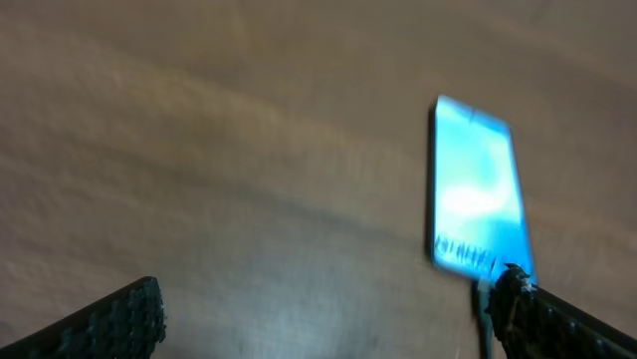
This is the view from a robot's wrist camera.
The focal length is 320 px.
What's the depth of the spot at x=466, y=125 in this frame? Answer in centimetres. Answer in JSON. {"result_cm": 28}
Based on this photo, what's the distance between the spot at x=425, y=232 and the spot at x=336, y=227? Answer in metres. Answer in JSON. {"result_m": 0.06}
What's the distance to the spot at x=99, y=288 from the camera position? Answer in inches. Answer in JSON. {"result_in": 5}
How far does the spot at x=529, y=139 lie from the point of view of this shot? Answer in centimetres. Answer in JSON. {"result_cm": 31}
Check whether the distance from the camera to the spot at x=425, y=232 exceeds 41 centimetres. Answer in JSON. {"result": false}
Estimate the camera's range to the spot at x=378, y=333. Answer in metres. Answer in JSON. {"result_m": 0.17}
